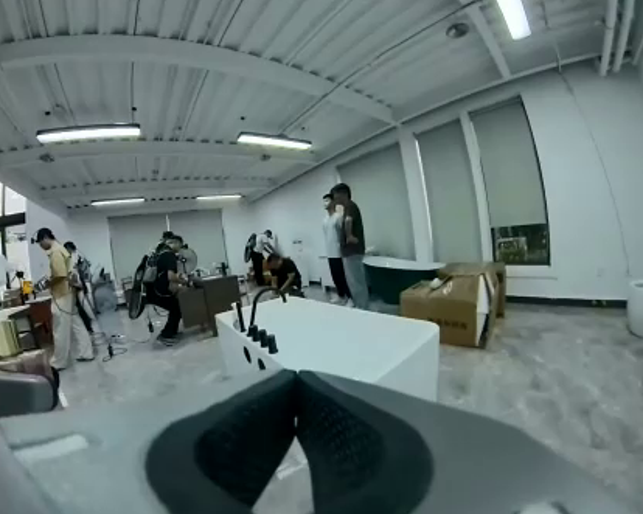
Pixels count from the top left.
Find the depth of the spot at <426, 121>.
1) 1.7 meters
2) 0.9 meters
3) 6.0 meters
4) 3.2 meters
4
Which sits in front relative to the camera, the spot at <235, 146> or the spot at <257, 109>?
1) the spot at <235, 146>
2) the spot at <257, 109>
2
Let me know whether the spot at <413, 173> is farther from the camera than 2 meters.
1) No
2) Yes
2
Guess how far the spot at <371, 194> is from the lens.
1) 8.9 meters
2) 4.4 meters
2
